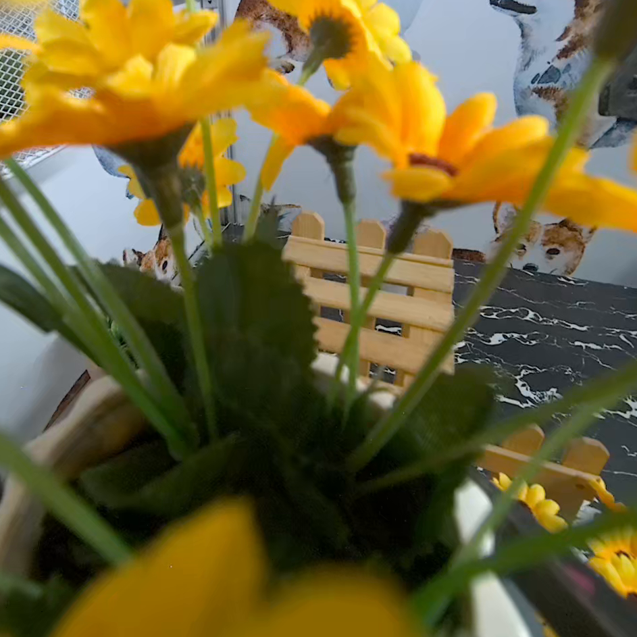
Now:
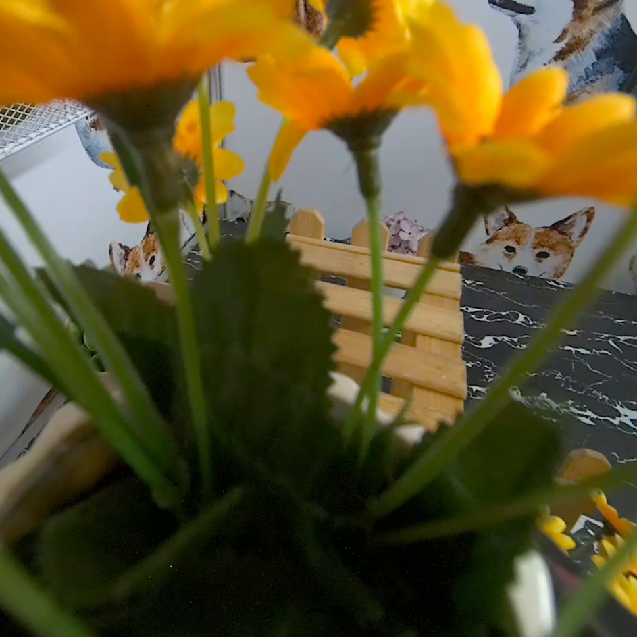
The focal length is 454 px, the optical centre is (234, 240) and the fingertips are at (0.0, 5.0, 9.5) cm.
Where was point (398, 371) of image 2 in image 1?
[390, 359]
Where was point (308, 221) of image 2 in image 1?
[308, 223]
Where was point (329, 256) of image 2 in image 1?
[328, 255]
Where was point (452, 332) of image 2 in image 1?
[443, 323]
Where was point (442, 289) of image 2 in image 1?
[435, 283]
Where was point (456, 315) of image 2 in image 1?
[448, 308]
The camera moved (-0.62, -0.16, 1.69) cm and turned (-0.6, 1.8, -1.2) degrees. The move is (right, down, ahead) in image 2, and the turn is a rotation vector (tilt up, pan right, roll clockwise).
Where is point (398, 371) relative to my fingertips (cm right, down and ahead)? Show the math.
In image 1: (390, 359)
Lens distortion: small
With the camera's turn undone = (390, 359) rotated by (0.6, -1.8, 1.2) degrees = (371, 356)
Parallax in x = 371 − 398 = -27 px
Pixels from centre = 371 − 234 = 137 px
Depth = (focal length × move right − pixels from centre × move ahead) / parallax = (454 × (-0.62) − 137 × 1.69) / (-27) = (-281.48 − 231.53) / (-27) = -513.01 / (-27) = 19.0 cm
Right of the camera ≈ 6.9 cm
Down from the camera ≈ 5.1 cm
Offset = (right, down, depth) − fingertips = (6.9, 5.1, 19.0) − (0.0, 5.0, 9.5) = (6.9, 0.1, 9.5) cm
If I closed now, would that point be between the fingertips? no
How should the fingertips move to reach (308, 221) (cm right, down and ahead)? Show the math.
In image 1: (308, 223)
Lens distortion: small
With the camera's turn undone = (308, 223) rotated by (0.6, -1.8, 1.2) degrees = (294, 220)
Parallax in x = 294 − 308 = -14 px
Pixels from centre = 294 − 234 = 60 px
Depth = (focal length × move right − pixels from centre × move ahead) / parallax = (454 × (-0.62) − 60 × 1.69) / (-14) = (-281.48 − 101.4) / (-14) = -382.88 / (-14) = 27.3 cm
Right of the camera ≈ 4.5 cm
Down from the camera ≈ -1.0 cm
Offset = (right, down, depth) − fingertips = (4.5, -1.0, 27.3) − (0.0, 5.0, 9.5) = (4.5, -6.0, 17.8) cm
If I closed now, would that point be between the fingertips? no
